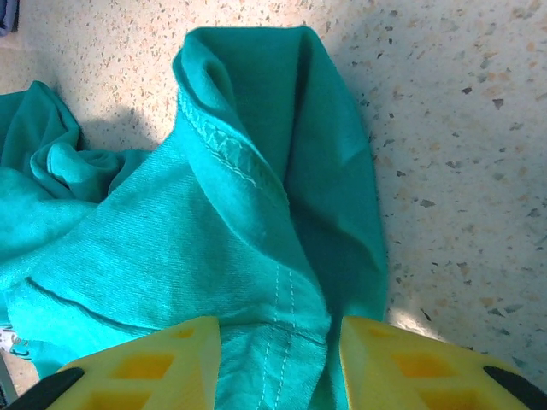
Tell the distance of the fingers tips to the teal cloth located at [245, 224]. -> Distance from the fingertips to the teal cloth: 34 millimeters.
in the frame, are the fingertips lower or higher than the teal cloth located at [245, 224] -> The fingertips are lower in the frame.
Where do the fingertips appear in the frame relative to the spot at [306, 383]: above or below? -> The fingertips appear above the spot at [306, 383] in the frame.
